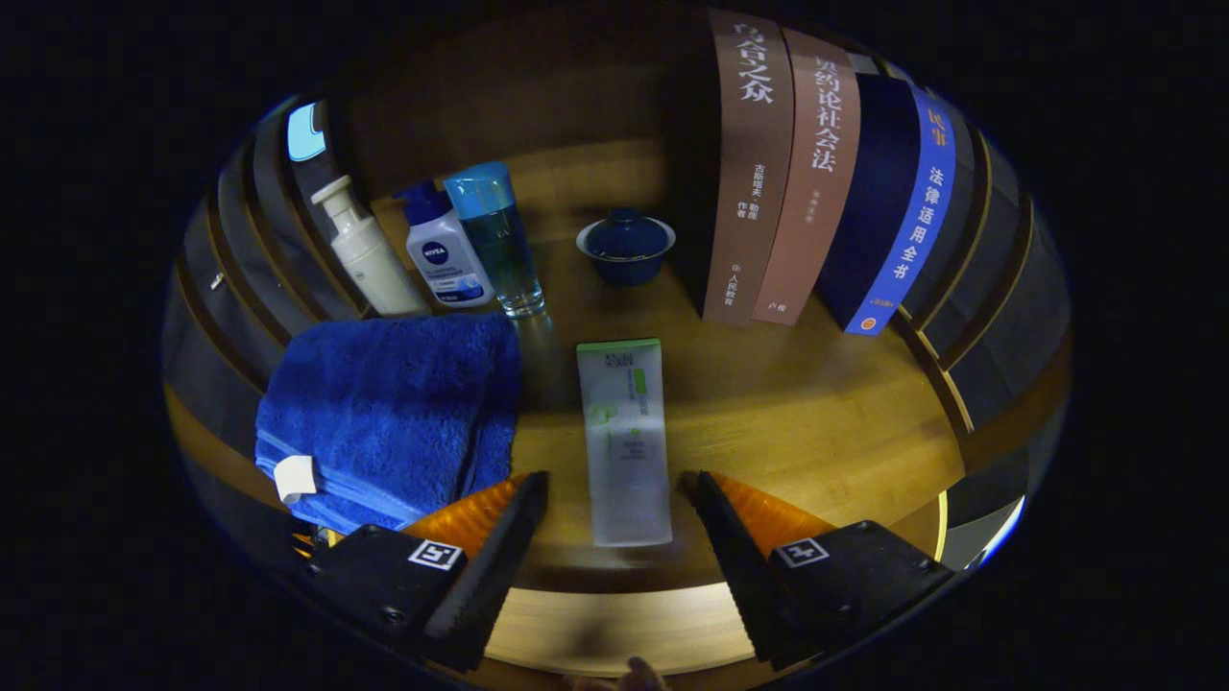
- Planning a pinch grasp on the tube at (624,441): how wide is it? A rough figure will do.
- 4 cm.
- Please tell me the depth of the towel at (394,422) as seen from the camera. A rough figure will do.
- 12 cm.
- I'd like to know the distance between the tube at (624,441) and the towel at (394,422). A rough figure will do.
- 12 cm.
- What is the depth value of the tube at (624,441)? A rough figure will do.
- 17 cm.
